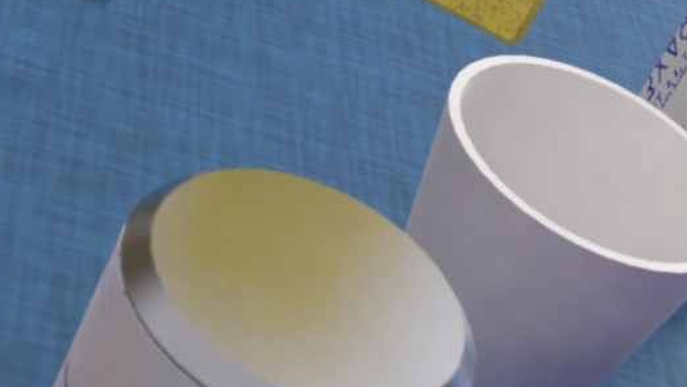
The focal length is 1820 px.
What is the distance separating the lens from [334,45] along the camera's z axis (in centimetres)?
62.2

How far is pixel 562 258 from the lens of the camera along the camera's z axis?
443mm

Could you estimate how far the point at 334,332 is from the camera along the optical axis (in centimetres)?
30.4

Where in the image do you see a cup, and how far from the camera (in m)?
(545, 275), 0.448 m

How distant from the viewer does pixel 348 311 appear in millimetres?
310

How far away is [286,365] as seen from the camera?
29.3 centimetres

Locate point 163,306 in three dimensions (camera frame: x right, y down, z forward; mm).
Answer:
(-29, 18, 294)

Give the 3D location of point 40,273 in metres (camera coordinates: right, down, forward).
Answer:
(-0.079, 0.021, 0.473)

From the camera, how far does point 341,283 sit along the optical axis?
0.32 metres

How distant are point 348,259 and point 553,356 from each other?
15.8 cm

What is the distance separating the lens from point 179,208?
1.026 ft

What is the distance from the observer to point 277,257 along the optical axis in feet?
1.03
